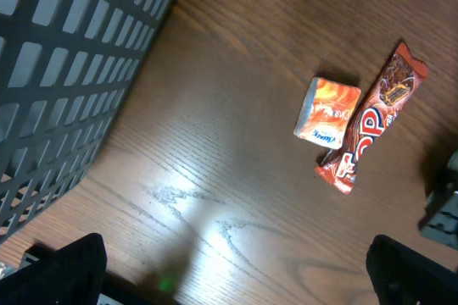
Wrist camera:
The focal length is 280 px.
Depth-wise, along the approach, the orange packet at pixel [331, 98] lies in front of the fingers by 23.4 centimetres.
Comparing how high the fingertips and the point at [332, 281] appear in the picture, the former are higher.
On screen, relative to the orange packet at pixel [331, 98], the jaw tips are lower.
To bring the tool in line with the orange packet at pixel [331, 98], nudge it right.
